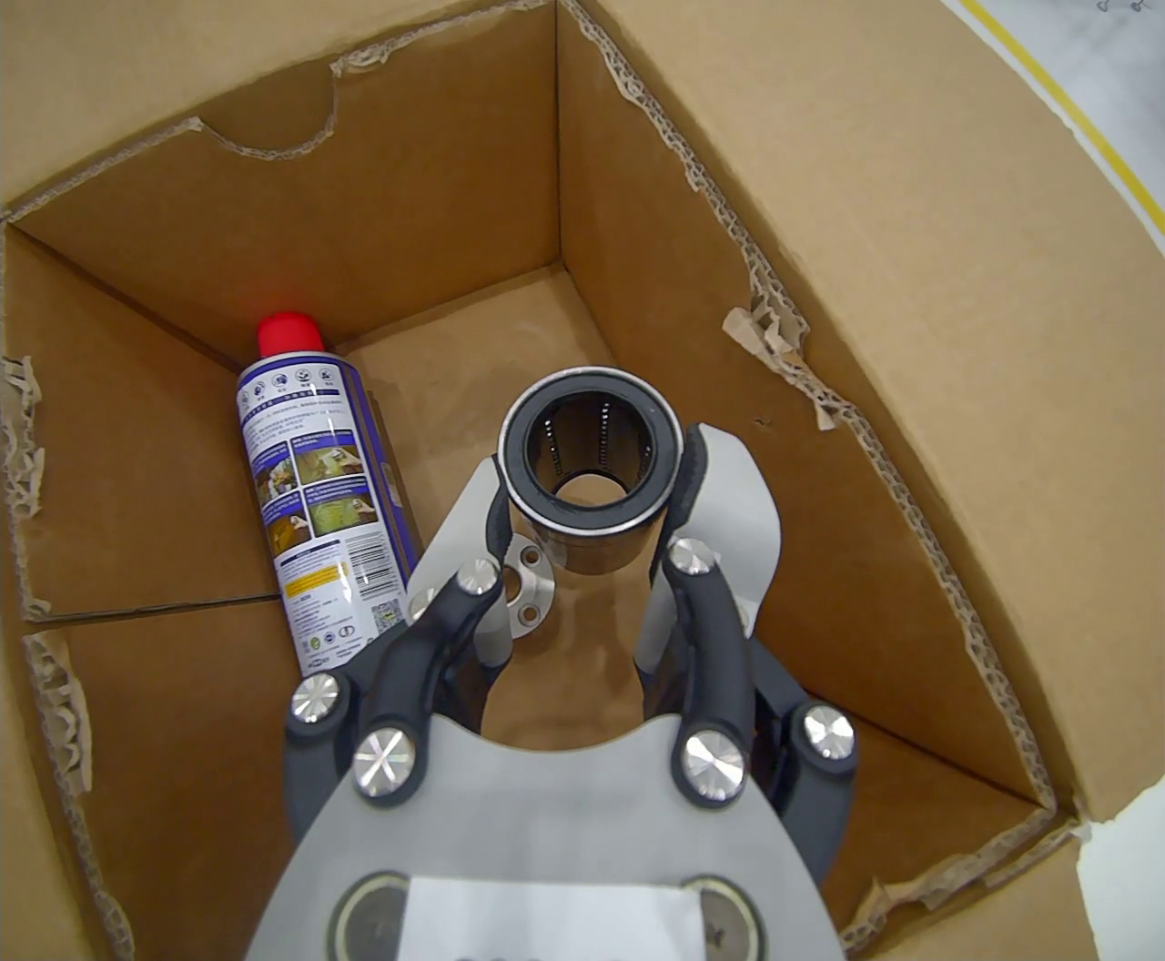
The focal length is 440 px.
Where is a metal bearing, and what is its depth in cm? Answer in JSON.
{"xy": [591, 428], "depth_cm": 13.2}
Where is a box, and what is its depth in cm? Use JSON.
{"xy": [437, 182], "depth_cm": 20.3}
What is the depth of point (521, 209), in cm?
24.1
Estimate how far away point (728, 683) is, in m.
0.07
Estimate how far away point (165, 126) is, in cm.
13.6
